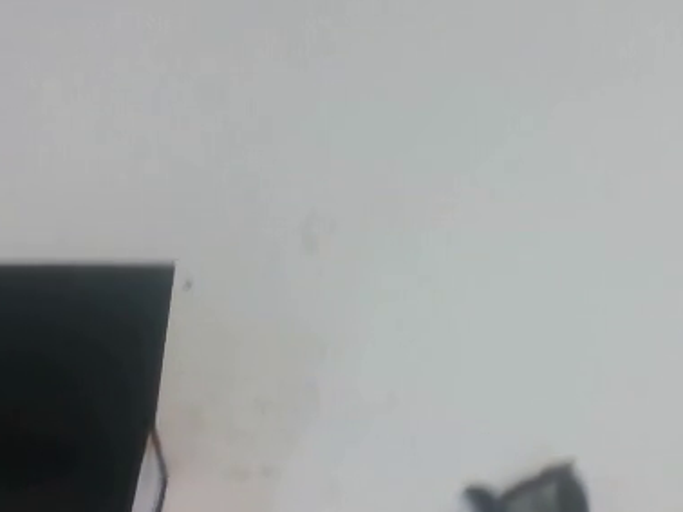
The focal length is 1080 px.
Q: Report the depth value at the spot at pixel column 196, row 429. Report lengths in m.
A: around 0.445 m
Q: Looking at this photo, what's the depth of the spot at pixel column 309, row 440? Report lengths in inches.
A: around 17.3 in
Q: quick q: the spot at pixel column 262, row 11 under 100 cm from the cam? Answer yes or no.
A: yes
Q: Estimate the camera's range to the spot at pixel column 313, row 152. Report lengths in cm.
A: around 55.5 cm
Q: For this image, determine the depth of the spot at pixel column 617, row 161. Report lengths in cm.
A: around 54.3 cm
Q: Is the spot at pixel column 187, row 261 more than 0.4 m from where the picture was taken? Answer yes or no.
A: yes
